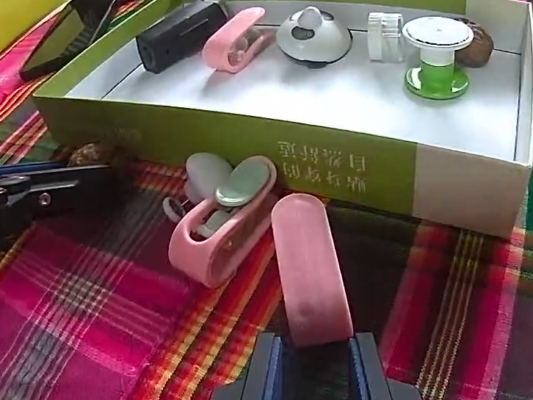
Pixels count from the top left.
For the pink case near (318, 317), the width is 1.7 cm.
The length of the pink case near (318, 317) is about 4.8 cm.
In camera coordinates, the box near (343, 131) has a depth of 14.5 cm.
Of the pink case near (318, 317) and the pink clip near (233, 45), the one nearer the lens is the pink case.
